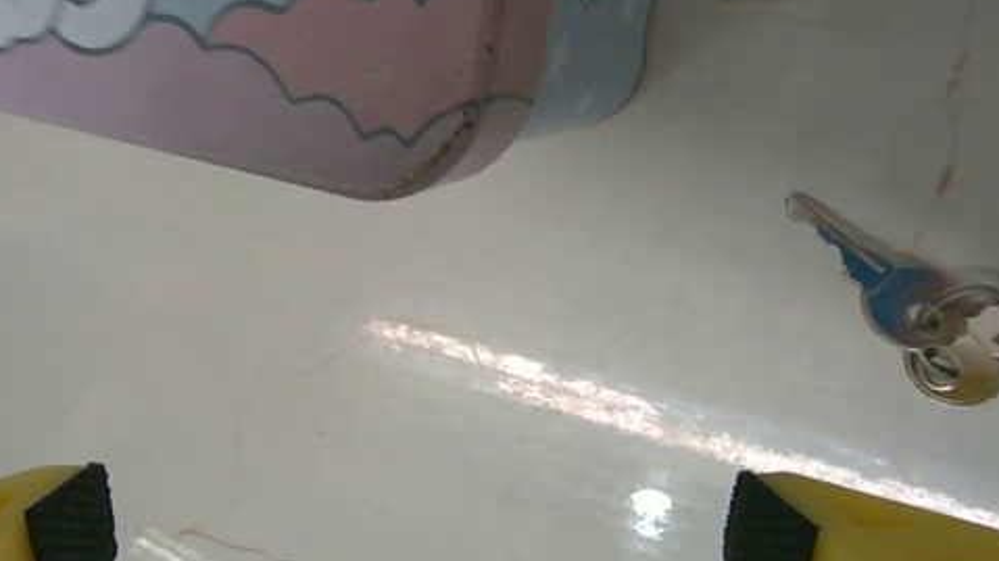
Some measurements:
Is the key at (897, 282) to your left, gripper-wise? no
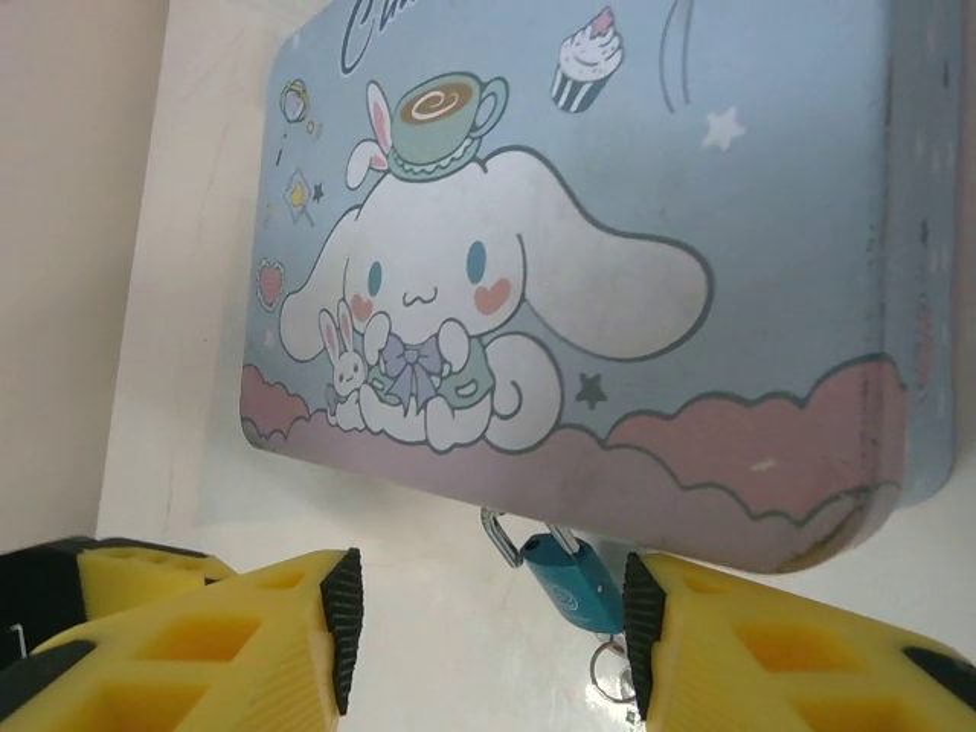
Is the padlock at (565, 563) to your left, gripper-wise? no
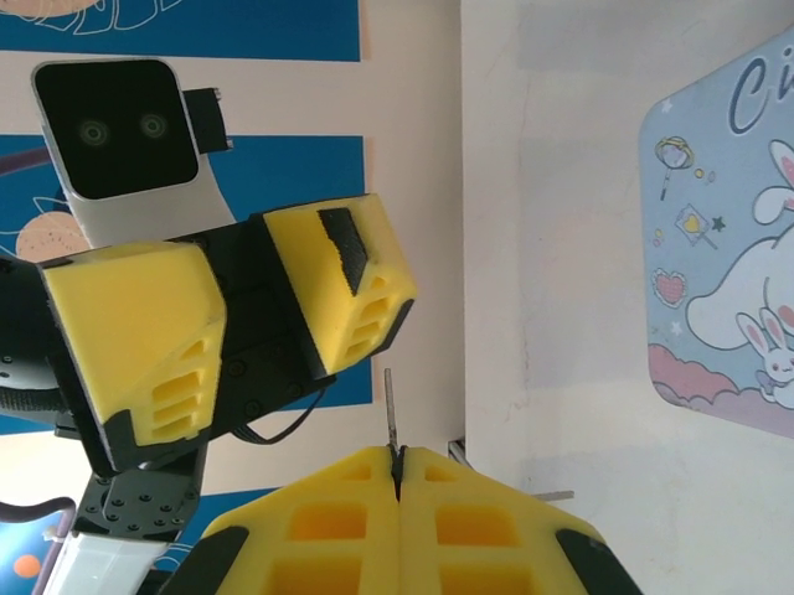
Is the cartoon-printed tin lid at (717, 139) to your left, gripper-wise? no
